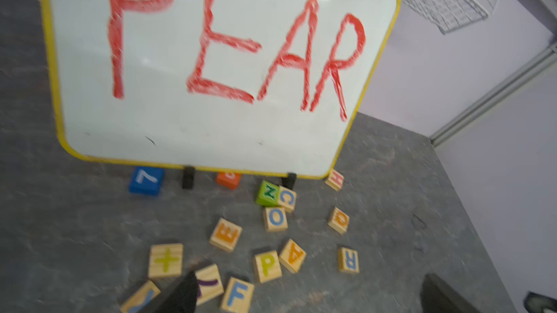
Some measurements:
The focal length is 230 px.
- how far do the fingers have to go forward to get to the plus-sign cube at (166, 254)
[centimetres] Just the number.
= 11.5
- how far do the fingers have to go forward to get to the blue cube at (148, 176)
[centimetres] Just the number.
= 17.9
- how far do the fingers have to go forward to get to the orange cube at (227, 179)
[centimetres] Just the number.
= 22.0
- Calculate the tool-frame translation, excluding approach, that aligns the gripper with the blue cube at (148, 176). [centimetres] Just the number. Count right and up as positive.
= [-18.8, -5.7]
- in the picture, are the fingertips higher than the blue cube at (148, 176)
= no
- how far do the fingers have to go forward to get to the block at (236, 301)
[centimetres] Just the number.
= 9.9
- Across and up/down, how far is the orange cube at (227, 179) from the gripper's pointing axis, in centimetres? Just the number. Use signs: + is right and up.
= [-10.6, -8.6]
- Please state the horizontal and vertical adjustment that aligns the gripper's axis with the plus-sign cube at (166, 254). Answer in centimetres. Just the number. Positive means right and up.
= [-14.6, -11.0]
